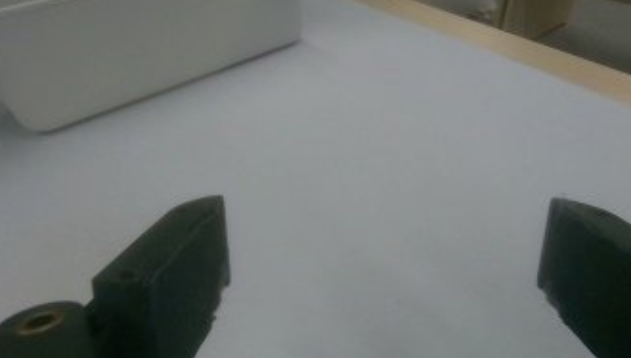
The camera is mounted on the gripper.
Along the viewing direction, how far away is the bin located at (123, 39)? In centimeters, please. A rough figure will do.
Roughly 33cm.
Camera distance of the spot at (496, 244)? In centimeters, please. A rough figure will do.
Around 23cm.
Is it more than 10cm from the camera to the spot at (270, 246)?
Yes.
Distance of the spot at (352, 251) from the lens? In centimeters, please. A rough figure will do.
That's 23cm.
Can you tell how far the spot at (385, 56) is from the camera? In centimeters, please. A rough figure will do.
Roughly 41cm.
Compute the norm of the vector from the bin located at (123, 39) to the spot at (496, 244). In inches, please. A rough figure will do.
approx 12in
